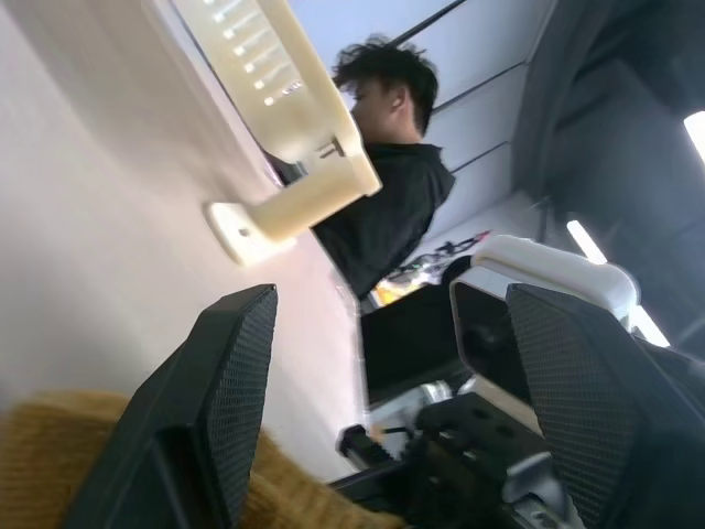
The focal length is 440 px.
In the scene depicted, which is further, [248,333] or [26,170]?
[26,170]

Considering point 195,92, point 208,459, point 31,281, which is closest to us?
point 208,459

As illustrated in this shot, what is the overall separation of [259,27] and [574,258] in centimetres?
17.5

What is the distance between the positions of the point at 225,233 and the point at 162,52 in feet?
0.789

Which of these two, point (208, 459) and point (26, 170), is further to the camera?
point (26, 170)

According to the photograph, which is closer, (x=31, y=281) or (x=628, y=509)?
(x=628, y=509)

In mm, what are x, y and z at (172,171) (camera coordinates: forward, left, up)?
(250, 103, 54)

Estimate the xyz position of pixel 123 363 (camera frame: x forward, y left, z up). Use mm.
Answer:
(124, 66, -28)

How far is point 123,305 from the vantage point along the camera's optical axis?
14.0cm

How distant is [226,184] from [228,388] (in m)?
0.274

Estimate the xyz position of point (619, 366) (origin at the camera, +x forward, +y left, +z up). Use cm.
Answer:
(6.5, -4.1, -1.5)

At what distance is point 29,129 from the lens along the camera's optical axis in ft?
0.499

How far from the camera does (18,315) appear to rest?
0.103 meters

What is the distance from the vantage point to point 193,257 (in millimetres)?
209

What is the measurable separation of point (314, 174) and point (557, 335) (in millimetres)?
267

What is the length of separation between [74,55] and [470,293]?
230mm

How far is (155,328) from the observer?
0.147m

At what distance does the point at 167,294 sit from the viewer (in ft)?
0.548

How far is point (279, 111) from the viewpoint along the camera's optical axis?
21.8cm

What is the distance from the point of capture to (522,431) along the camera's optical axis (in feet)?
0.419

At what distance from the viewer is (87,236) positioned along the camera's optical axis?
0.145 meters

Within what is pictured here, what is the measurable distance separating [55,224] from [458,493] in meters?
0.148

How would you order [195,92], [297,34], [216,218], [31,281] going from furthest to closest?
[195,92] > [216,218] > [297,34] > [31,281]
